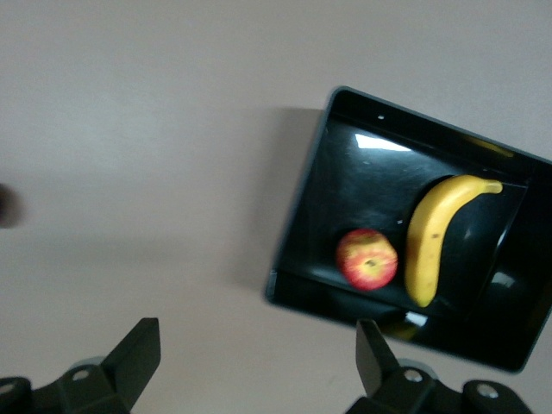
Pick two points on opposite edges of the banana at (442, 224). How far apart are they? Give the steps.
Real span ~ 16.2 cm
Edge pixels: (405, 283), (473, 176)
Apparent span = sqrt((473 - 405)**2 + (283 - 176)**2) = 127 px
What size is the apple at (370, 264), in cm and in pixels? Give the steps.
Real span ~ 7.6 cm
Edge pixels: (348, 233), (384, 284)
Apparent span = sqrt((384 - 348)**2 + (284 - 233)**2) = 62 px
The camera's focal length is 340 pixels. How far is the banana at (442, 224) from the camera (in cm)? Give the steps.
Distance from the camera = focal length * real span / apparent span = 340 * 16.2 / 127 = 43.4 cm
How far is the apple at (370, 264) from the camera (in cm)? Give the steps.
Distance from the camera = focal length * real span / apparent span = 340 * 7.6 / 62 = 41.7 cm
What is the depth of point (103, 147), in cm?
42.8
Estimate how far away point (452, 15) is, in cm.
41.4
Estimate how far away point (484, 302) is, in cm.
46.6
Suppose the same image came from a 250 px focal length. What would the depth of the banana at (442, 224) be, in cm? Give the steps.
Distance from the camera = focal length * real span / apparent span = 250 * 16.2 / 127 = 31.9 cm
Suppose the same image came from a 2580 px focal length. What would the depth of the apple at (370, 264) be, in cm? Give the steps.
Distance from the camera = focal length * real span / apparent span = 2580 * 7.6 / 62 = 316.3 cm
